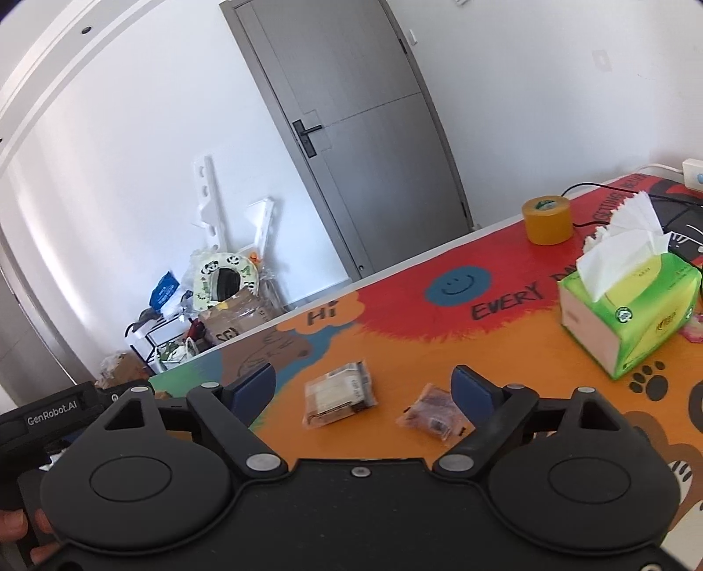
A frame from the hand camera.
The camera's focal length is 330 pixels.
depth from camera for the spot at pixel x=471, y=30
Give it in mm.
872mm
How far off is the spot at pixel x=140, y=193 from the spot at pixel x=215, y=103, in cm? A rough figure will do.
74cm
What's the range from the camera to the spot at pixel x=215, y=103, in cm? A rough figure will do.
153cm
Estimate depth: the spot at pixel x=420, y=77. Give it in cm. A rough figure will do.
158cm
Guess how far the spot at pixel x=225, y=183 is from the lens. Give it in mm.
1748mm
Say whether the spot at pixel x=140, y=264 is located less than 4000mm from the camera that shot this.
Yes
